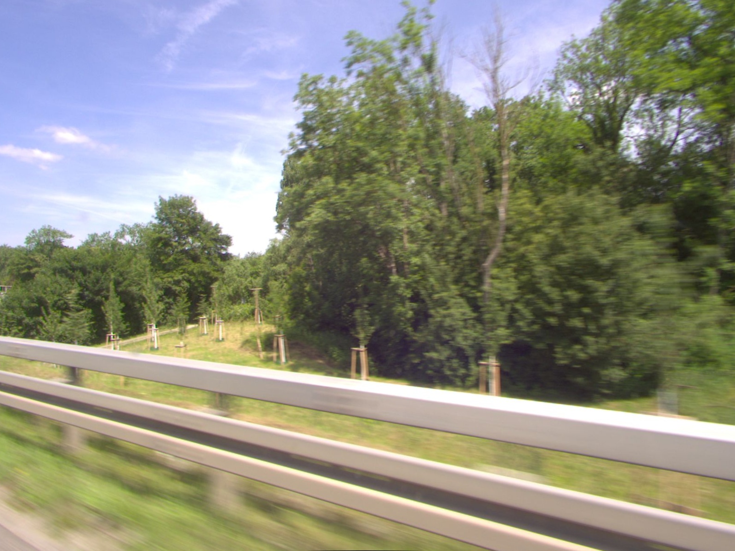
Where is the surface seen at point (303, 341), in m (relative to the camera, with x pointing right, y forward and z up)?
(-4.81, 33.78, -4.79)

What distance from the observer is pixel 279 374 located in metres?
25.2

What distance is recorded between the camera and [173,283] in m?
58.9

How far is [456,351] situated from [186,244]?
48227mm

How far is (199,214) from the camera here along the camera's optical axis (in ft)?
208

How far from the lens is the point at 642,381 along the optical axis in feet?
60.7

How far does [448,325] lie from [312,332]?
1510cm

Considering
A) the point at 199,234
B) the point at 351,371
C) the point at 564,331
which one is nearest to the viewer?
the point at 564,331

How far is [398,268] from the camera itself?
113 ft

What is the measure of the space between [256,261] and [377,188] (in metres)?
52.1

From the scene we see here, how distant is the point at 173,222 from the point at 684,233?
181ft

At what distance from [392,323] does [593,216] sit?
14.0m

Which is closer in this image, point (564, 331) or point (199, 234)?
point (564, 331)

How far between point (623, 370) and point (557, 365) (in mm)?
3113

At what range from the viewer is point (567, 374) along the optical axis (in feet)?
66.2

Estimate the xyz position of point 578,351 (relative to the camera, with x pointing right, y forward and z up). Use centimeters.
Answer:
(792, 1702, -273)

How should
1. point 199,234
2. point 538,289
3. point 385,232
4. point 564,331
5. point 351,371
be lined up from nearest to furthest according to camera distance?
point 564,331, point 538,289, point 385,232, point 351,371, point 199,234

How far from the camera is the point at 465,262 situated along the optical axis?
23.0 meters

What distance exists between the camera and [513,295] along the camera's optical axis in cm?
2033

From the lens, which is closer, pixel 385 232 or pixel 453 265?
pixel 453 265

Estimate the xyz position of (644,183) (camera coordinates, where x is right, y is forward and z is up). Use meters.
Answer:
(17.94, 29.59, 5.72)

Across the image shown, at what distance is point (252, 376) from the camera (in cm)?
2556

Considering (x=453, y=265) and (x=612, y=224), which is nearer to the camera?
(x=612, y=224)
